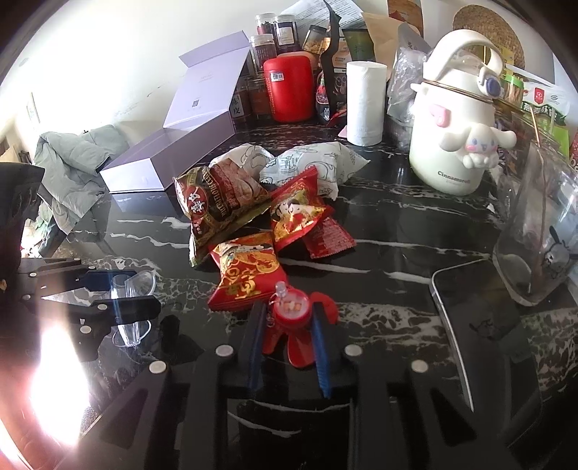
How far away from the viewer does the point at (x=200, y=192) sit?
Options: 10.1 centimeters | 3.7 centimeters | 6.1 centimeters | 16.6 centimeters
16.6 centimeters
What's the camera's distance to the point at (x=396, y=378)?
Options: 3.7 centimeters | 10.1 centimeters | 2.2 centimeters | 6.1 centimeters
6.1 centimeters
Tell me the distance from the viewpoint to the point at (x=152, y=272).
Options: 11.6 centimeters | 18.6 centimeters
18.6 centimeters
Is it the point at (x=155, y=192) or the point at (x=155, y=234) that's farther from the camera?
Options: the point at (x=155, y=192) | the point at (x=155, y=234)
the point at (x=155, y=192)
